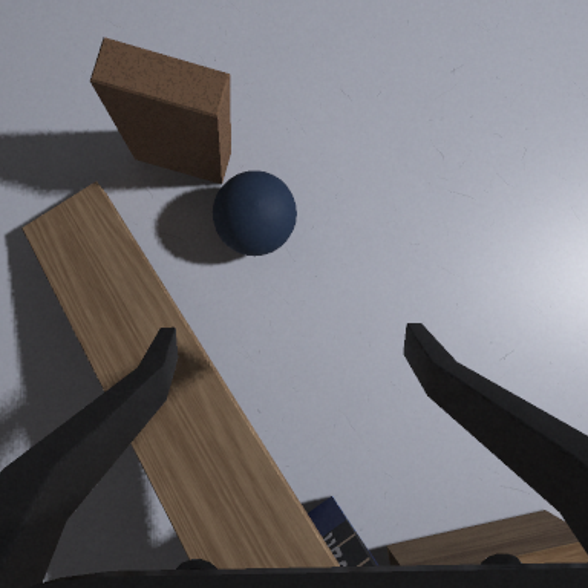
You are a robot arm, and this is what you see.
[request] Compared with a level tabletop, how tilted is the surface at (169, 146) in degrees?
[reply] 90
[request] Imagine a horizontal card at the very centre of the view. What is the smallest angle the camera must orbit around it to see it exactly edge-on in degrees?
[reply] 82
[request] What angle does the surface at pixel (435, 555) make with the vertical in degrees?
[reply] 0
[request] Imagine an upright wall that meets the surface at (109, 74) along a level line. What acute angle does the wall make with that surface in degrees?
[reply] 89
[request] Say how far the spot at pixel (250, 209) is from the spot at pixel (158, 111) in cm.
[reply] 5.6
